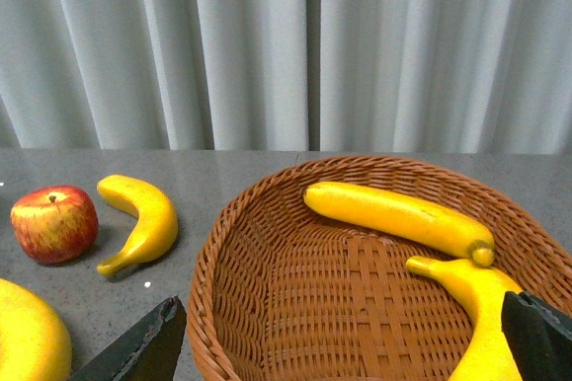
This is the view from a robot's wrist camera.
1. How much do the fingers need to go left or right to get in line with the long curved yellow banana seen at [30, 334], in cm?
18.5 cm to the left
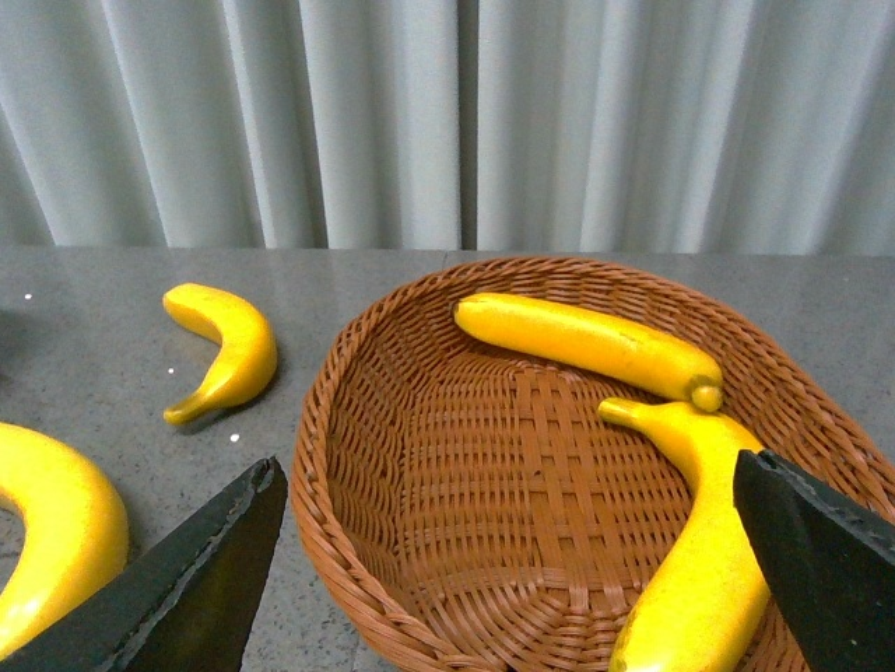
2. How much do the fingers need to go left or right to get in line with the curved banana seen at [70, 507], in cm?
18.5 cm to the left
